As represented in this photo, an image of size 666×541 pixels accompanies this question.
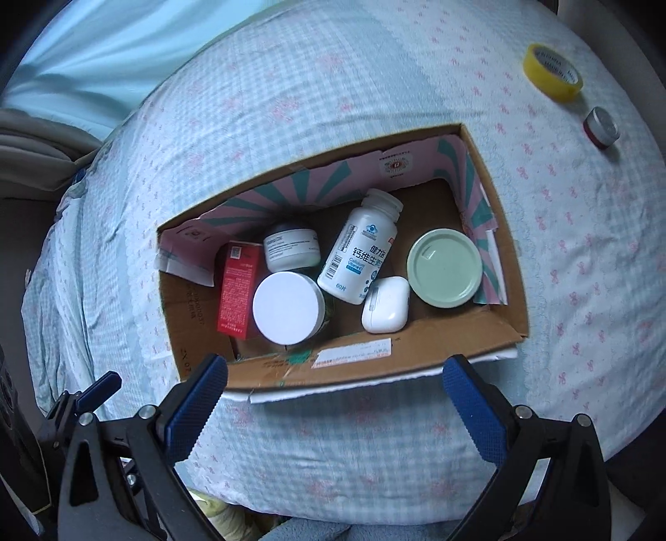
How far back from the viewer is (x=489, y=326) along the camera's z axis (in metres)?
0.164

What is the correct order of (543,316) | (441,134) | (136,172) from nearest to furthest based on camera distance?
(441,134), (543,316), (136,172)

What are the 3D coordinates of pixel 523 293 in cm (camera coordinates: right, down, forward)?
(12.4, 0.6, 13.4)

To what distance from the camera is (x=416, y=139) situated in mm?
160

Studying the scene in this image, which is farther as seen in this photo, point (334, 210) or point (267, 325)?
point (334, 210)

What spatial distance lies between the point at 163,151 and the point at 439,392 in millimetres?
576

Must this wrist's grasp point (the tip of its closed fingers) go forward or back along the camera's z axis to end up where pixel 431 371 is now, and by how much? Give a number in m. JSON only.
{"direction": "forward", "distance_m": 0.023}

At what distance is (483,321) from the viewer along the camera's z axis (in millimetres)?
175

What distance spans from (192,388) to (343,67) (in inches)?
15.20

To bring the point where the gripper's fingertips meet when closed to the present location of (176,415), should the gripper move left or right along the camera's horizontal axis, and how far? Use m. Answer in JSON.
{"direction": "left", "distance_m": 0.055}

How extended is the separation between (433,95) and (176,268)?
1.166 ft

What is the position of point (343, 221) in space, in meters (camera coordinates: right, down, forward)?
(0.010, -0.065, 0.258)

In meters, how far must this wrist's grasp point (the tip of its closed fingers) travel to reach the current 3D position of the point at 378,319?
0.097

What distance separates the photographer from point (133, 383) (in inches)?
15.35

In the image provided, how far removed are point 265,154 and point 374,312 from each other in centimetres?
23.6

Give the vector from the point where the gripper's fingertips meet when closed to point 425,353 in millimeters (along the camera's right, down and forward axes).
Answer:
(62, 11, 35)

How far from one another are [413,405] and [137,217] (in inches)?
21.52

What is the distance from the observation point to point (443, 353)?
6.17 inches

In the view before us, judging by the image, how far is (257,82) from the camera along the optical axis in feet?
0.964

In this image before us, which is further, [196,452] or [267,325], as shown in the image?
[196,452]

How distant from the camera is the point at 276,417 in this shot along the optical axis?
284mm

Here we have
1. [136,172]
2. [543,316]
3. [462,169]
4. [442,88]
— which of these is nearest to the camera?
[462,169]

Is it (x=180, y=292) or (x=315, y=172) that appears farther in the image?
(x=180, y=292)

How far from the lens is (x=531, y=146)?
19.7cm

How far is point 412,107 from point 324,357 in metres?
0.287

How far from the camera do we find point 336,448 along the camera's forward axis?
26.1cm

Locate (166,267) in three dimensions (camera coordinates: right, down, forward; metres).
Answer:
(-0.175, -0.018, 0.226)
